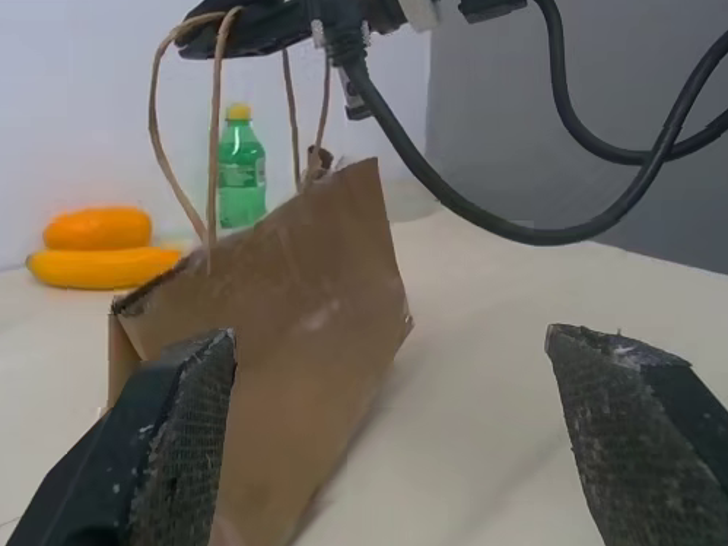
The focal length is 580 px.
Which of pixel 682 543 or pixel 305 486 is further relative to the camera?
pixel 305 486

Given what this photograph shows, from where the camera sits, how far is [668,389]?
0.07 meters

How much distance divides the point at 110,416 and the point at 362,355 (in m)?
0.26

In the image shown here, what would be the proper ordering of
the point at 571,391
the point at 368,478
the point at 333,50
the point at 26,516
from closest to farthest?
the point at 26,516, the point at 571,391, the point at 333,50, the point at 368,478

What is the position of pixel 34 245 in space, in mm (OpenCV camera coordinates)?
(-371, -31, 630)

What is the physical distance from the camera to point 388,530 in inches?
10.63

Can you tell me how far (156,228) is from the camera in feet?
2.33

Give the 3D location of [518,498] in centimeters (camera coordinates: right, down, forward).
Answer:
(8.0, 11.6, 29.2)

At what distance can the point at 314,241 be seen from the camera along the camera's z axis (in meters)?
0.29

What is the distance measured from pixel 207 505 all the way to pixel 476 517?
22.9 cm

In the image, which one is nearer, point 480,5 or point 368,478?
point 480,5

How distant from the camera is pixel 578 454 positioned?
0.09 metres

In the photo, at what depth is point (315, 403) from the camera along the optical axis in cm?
28.0

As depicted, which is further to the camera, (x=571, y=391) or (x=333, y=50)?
(x=333, y=50)

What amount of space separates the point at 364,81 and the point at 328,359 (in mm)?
151

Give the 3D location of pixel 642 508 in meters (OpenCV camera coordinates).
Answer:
(0.036, 0.030, 0.072)

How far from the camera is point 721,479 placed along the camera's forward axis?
6.0cm

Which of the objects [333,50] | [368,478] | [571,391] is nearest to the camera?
[571,391]

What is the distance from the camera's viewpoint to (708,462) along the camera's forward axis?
2.44 inches

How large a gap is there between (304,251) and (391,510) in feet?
0.45

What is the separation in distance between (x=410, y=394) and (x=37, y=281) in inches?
17.11

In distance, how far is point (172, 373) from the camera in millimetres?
76
